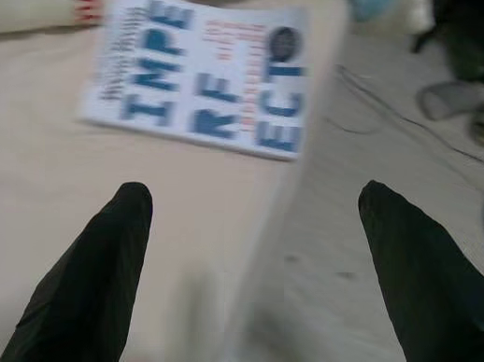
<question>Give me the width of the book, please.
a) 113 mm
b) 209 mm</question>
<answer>b</answer>
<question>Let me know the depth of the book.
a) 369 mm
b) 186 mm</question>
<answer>a</answer>
